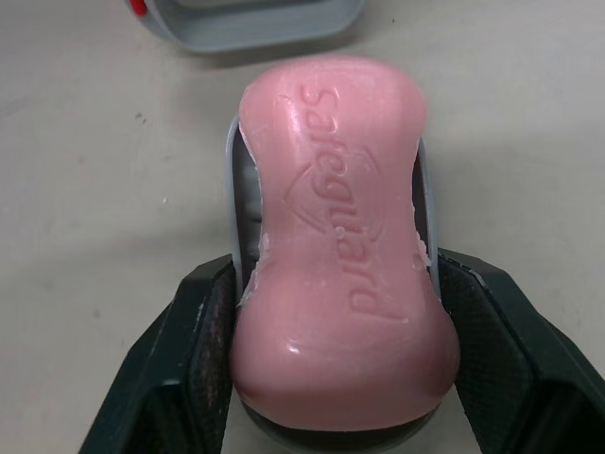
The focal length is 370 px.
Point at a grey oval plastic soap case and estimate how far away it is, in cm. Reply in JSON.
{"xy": [240, 26], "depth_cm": 12.7}
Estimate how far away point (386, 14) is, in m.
0.14
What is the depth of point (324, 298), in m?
0.07
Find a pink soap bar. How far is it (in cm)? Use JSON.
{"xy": [345, 340], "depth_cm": 6.9}
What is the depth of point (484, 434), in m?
0.07
